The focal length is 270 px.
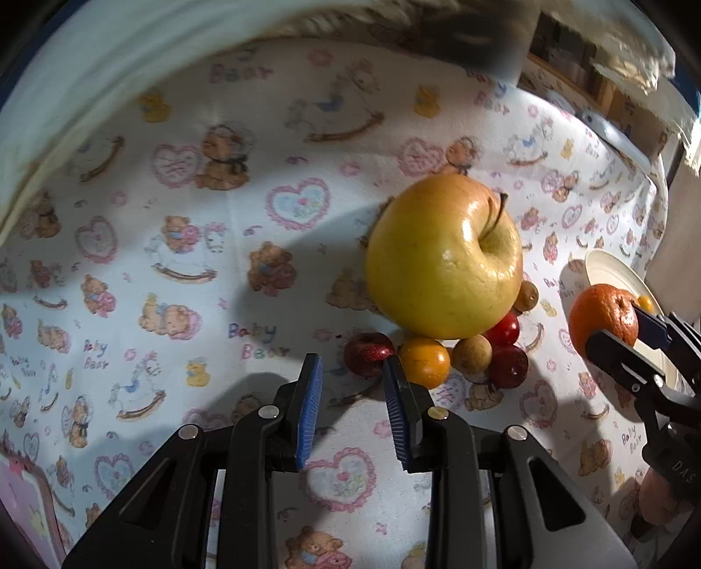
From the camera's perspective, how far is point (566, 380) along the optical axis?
0.140 metres

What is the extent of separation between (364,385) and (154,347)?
0.437 ft

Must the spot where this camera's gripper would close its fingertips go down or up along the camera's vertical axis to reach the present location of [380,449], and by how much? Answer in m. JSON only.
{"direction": "down", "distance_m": 0.043}

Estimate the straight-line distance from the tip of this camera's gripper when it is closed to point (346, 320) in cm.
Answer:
3.7

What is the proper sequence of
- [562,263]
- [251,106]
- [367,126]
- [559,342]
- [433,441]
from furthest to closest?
1. [562,263]
2. [559,342]
3. [367,126]
4. [251,106]
5. [433,441]

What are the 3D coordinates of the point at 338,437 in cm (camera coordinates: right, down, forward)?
(-0.5, 7.1, 11.9)

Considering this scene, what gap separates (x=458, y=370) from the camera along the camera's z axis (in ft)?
0.461

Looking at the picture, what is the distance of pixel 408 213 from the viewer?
114mm

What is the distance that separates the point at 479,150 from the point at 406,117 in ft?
0.181

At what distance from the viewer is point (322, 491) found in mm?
100

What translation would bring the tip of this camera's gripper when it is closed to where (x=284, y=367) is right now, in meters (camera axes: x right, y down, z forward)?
(-0.035, 0.007, 0.010)

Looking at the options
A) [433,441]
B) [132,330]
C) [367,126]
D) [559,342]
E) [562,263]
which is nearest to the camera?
[433,441]

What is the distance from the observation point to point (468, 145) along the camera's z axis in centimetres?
13.0

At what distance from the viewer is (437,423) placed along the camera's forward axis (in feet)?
0.234

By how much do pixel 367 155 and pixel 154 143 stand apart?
0.361ft

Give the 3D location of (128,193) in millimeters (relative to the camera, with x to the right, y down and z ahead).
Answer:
(-117, -53, 100)

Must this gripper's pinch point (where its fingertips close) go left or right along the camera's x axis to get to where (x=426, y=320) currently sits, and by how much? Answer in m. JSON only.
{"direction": "right", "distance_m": 0.036}

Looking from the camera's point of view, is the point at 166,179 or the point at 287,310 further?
the point at 287,310

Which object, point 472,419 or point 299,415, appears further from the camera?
point 472,419

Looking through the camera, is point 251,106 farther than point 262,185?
No

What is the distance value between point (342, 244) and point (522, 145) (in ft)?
0.465

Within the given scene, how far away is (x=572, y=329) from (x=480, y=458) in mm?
107

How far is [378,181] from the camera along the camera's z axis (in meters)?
0.143

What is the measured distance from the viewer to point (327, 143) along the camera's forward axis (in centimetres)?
11.8

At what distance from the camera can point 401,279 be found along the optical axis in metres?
0.117

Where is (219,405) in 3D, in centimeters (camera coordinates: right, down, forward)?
(-6.8, 6.0, 12.2)

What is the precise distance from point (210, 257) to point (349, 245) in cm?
8.6
